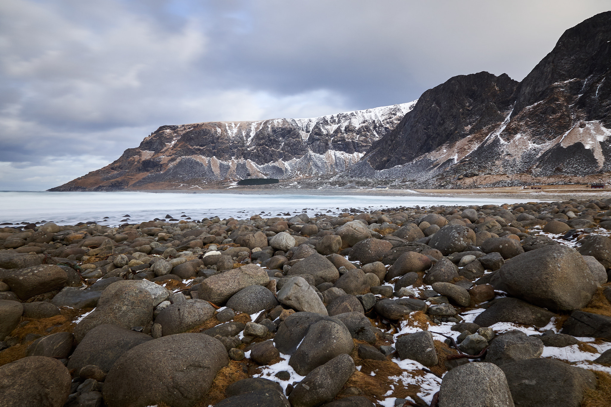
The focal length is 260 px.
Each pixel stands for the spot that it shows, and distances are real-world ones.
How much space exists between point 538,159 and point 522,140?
1176 centimetres

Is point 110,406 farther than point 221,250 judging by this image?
No

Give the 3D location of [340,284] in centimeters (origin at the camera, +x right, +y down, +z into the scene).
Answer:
(68, 156, 491)

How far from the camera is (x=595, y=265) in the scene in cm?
386

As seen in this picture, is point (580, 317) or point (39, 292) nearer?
point (580, 317)

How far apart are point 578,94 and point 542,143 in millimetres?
20607

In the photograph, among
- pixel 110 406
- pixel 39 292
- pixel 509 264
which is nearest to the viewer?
pixel 110 406

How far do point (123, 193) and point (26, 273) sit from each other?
87530mm

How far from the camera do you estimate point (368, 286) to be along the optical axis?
490 centimetres

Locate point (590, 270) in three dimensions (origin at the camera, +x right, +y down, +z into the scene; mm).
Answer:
(4063, 952, 3656)

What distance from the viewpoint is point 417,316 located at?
3.81 metres

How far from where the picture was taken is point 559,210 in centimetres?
1229

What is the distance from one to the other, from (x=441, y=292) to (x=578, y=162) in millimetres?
75938

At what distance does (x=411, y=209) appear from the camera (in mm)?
21391

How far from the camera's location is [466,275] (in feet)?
15.7

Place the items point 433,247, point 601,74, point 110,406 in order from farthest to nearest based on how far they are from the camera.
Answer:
point 601,74
point 433,247
point 110,406

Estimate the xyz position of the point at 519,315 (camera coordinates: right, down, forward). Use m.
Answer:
(2.80, 1.47, 3.36)

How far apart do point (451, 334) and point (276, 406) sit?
2459 millimetres

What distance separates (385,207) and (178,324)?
79.4 feet

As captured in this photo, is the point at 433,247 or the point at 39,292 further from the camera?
the point at 433,247

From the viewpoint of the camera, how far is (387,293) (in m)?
4.58

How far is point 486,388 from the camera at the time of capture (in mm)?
2107

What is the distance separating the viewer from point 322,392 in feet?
7.80
